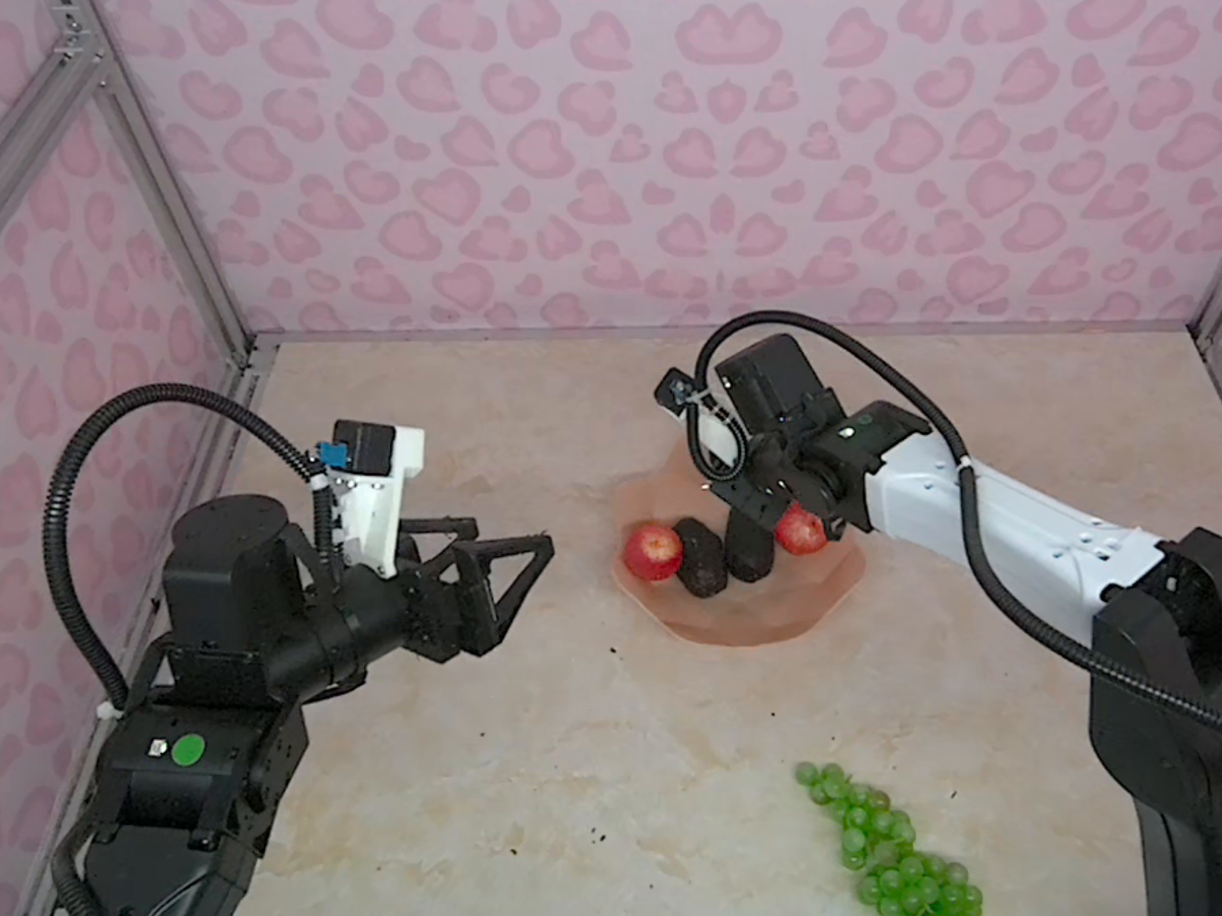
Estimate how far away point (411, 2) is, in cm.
95.4
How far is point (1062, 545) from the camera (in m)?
0.56
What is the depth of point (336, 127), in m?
1.05
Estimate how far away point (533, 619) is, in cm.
99.7
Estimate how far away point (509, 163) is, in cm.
108.8
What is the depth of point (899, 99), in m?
1.04
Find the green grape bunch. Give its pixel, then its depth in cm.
(931, 903), 78.6 cm
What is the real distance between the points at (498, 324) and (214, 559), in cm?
78.3
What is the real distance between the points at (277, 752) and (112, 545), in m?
0.63
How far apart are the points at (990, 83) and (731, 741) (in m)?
0.69
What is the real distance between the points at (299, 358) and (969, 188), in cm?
80.6
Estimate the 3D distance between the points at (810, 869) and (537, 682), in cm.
29.4
